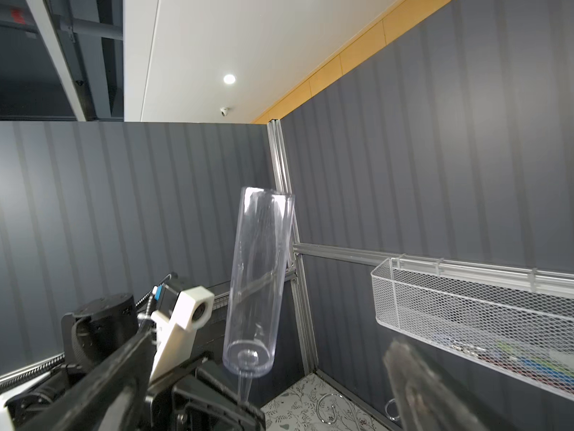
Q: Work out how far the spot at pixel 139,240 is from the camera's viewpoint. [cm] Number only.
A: 67.3
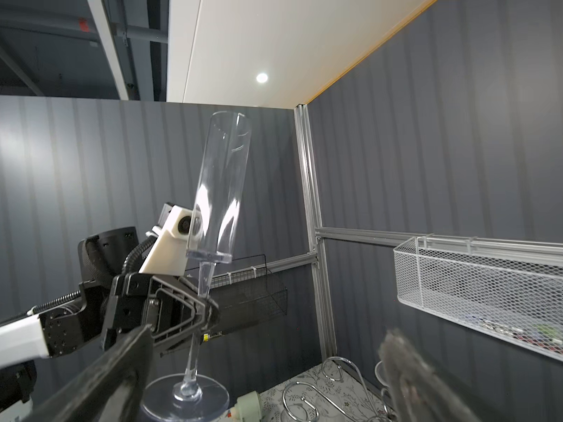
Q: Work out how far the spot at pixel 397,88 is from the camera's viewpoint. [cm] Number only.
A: 60.9
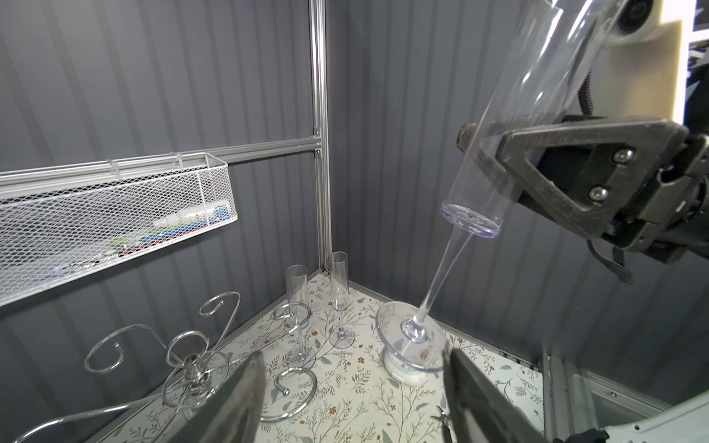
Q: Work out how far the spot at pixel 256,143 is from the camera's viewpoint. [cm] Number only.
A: 64.7
